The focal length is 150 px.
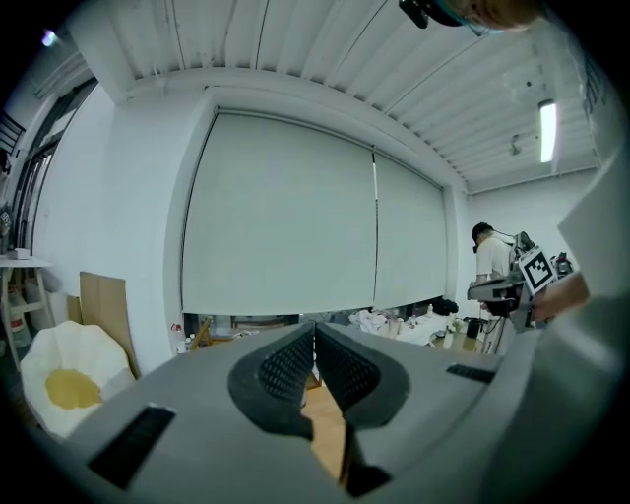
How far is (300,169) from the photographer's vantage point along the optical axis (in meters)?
1.22

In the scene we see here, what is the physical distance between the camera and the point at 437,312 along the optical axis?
6.170 feet

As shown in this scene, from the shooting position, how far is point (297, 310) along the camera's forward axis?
117.3 cm

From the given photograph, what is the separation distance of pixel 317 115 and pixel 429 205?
6.639ft

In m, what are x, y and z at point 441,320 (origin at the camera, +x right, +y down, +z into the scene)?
(1.888, 1.033, 1.707)

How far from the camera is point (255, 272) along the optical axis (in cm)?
107.0

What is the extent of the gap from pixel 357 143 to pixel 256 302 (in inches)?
75.55

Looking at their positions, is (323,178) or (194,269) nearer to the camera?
(194,269)

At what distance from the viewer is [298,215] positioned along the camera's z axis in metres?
1.20

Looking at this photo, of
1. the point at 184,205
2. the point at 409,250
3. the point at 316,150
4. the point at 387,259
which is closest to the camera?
the point at 184,205

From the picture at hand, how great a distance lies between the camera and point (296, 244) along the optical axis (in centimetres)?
118.6

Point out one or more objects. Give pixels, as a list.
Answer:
- table [326,433]
- person [489,261]

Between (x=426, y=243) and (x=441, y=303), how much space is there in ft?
3.35

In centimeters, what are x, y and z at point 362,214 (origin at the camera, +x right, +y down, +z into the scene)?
(47.8, -37.6, 143.0)

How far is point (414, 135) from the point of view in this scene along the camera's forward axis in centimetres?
147.6

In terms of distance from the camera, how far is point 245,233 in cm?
105.2

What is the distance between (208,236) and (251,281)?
1.525ft

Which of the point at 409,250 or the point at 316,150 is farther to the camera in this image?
the point at 409,250
